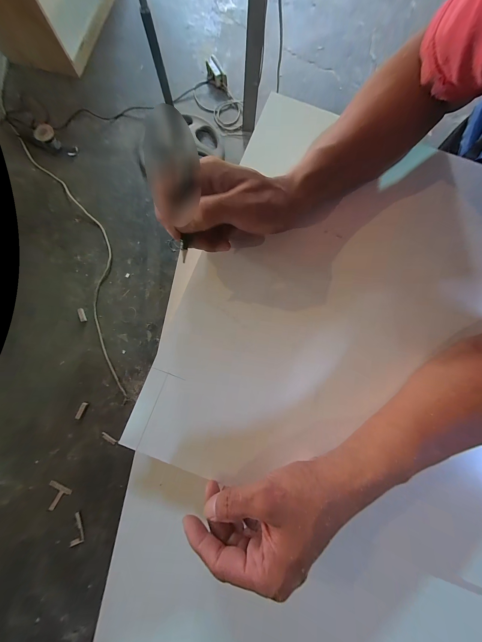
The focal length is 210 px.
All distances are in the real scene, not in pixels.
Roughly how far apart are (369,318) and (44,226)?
158.2 cm

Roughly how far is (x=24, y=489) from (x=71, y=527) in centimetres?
25.8

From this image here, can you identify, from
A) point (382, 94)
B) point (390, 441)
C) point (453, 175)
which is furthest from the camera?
point (453, 175)

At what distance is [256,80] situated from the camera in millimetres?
1069

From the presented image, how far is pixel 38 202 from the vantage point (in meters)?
1.152

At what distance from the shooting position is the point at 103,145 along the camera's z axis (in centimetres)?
122.7

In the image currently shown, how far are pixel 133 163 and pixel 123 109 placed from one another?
0.390 meters

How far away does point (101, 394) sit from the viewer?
1007mm

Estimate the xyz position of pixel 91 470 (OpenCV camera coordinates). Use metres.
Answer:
(-0.670, 0.672, 0.960)

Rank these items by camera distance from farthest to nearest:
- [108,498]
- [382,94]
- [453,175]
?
[108,498], [453,175], [382,94]

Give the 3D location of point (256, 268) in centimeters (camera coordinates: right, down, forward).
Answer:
(1.8, -6.3, 25.4)

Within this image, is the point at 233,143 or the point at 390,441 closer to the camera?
the point at 390,441

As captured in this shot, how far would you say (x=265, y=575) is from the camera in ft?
0.499

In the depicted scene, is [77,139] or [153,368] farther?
[77,139]

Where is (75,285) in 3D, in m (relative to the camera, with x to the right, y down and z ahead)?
(-0.840, -0.178, 1.089)

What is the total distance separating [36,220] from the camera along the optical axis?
114.1cm

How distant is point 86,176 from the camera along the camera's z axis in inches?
46.67

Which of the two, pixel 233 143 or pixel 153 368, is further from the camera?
pixel 233 143

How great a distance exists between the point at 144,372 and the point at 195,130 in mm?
1371

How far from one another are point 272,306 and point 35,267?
1.360 m

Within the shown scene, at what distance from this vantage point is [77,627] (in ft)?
2.794

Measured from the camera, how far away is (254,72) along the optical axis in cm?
105.0

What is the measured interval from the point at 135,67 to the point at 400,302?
2.005 meters
